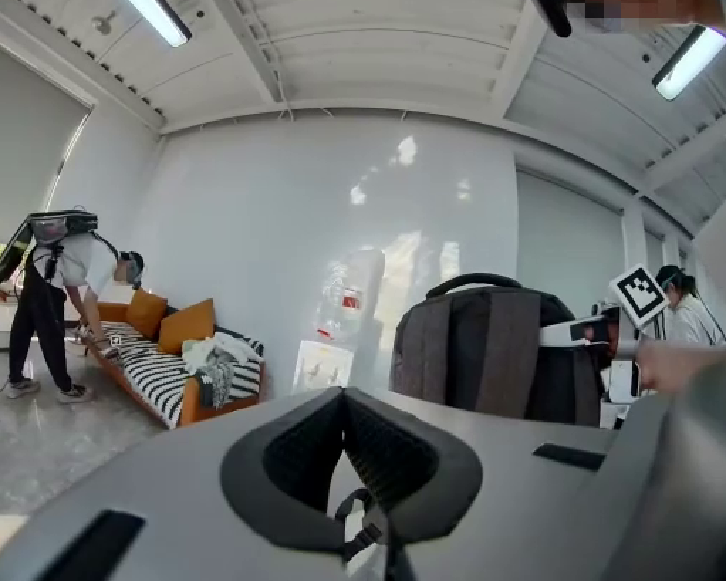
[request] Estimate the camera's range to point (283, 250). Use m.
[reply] 1.489 metres
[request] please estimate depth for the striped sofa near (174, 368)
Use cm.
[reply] 102.7 centimetres
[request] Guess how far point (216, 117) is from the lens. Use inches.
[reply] 60.8 inches
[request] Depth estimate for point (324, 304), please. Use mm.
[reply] 1163 millimetres
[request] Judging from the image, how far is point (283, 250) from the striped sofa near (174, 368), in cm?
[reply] 111.6 centimetres
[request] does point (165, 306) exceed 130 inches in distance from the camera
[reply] no
